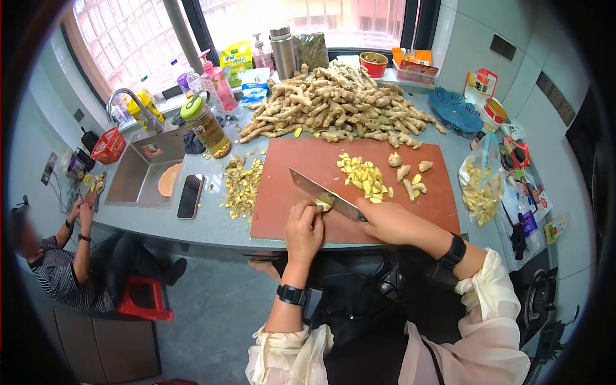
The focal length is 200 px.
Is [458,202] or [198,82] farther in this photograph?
[198,82]

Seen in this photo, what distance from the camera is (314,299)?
0.340m

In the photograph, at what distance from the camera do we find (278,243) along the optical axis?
1.455ft

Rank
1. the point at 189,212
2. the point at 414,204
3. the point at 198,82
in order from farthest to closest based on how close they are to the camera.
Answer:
the point at 198,82, the point at 189,212, the point at 414,204

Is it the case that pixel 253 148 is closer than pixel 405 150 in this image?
No

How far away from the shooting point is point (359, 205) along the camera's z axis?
358 mm

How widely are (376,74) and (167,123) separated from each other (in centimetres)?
97.7

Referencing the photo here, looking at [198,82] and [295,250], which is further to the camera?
[198,82]

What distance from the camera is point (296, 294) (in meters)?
0.353

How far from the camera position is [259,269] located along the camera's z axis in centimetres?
93.5

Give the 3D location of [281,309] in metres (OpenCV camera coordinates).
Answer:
(-0.056, 0.245, 0.339)

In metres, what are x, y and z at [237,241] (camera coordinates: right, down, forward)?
(-0.177, 0.131, 0.454)

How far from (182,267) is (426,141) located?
65.51 inches

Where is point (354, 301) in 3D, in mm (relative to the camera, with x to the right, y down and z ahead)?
(127, 320, 478)

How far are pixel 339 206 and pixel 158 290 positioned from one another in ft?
4.980

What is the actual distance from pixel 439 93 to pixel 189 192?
3.301 feet

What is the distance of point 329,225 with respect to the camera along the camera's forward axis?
43.8 cm

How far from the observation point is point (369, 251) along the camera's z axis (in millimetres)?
1028

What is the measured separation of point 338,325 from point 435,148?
571 mm

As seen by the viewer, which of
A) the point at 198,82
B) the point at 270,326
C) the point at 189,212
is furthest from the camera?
the point at 198,82

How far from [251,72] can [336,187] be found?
59.5 centimetres

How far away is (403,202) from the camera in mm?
443

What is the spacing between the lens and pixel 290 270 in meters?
0.384
